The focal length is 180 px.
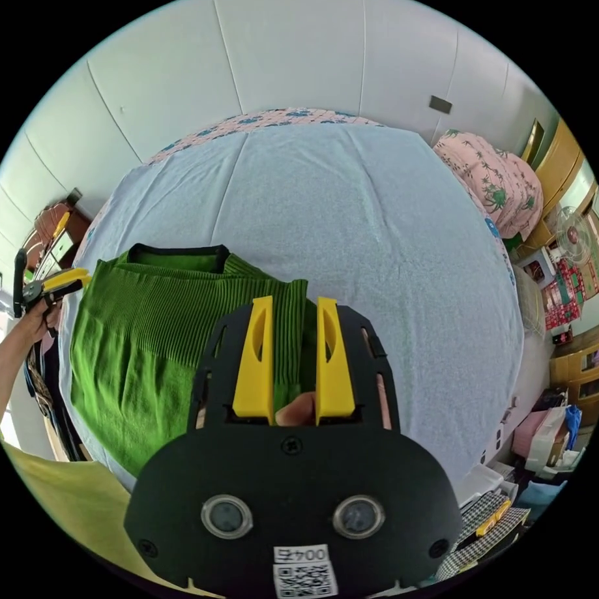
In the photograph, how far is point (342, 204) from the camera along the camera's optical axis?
1.034ft

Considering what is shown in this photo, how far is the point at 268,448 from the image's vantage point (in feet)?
0.14

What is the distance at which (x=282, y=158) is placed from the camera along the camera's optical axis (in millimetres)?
383

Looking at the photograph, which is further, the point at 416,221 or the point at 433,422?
the point at 416,221

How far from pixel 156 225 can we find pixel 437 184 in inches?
28.32

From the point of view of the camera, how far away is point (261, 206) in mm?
327

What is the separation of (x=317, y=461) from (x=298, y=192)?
39.3cm

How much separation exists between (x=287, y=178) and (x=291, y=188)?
0.129ft

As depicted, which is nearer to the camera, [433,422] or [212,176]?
[433,422]

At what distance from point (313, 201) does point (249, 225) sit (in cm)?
12.8

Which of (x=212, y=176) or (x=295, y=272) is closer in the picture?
(x=295, y=272)

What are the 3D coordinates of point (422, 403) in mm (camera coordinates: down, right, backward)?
(147, 179, -199)

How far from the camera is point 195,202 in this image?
0.35 metres

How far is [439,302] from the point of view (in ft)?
0.80

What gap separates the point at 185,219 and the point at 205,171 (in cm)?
19.2

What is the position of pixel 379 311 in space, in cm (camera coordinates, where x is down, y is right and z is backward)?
(1.6, 11.5, -24.7)

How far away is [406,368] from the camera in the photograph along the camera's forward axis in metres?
0.22

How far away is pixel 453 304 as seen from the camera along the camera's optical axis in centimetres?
24.0

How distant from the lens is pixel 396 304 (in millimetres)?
248

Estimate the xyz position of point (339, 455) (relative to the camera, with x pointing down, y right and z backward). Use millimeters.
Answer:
(46, 12, -40)

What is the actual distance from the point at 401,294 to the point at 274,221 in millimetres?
246
